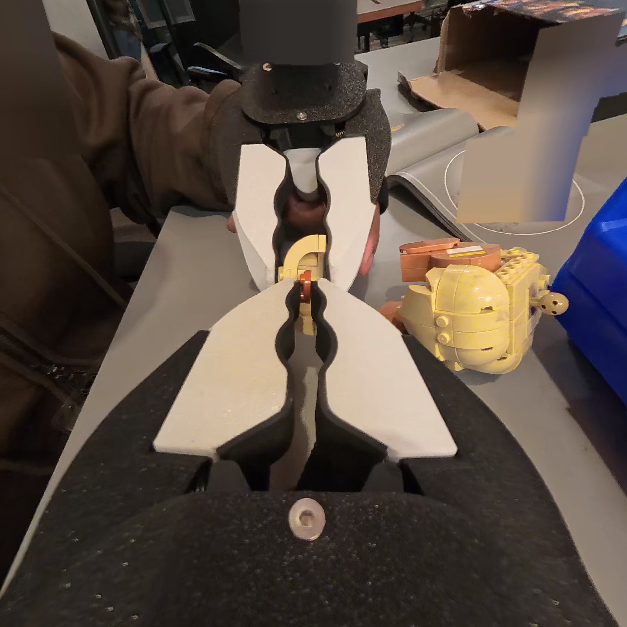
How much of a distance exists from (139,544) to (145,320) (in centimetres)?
22.8

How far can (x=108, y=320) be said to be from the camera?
0.293 metres

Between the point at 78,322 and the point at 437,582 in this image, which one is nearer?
the point at 437,582

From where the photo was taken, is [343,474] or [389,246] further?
[389,246]

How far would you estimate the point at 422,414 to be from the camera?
73 mm

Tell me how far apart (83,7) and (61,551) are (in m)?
0.880

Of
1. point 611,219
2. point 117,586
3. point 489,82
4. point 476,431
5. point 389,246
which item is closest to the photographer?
point 117,586

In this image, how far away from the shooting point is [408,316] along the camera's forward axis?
0.153m

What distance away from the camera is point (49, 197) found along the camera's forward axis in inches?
9.41

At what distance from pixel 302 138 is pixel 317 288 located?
0.112 meters

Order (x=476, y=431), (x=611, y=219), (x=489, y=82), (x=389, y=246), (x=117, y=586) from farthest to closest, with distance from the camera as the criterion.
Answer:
(x=489, y=82) > (x=389, y=246) > (x=611, y=219) > (x=476, y=431) > (x=117, y=586)

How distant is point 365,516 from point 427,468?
0.018 metres

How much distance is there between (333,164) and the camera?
0.537 feet

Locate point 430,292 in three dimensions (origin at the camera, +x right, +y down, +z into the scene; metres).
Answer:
(0.051, -0.010, 0.139)

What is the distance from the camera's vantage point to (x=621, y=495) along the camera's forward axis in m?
0.139

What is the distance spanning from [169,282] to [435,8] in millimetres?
4962

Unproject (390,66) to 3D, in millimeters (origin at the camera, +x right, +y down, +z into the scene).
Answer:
(137, -446, 546)

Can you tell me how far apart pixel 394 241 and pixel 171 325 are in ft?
0.631

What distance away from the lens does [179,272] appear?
27.7 centimetres

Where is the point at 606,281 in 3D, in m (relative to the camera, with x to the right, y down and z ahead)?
(0.122, -0.014, 0.132)

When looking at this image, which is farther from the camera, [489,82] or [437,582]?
[489,82]

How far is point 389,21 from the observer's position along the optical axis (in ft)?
4.937

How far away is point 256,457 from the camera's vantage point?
0.071 m
